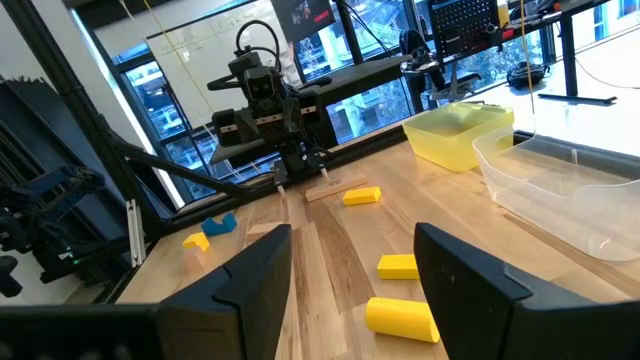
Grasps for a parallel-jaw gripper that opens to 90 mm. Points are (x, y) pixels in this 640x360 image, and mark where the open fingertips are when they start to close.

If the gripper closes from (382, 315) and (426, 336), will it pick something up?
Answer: No

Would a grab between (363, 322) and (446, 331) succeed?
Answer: Yes

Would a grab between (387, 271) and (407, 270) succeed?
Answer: No

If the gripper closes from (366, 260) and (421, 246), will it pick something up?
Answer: No

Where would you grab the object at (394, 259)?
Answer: [[385, 289], [405, 253]]

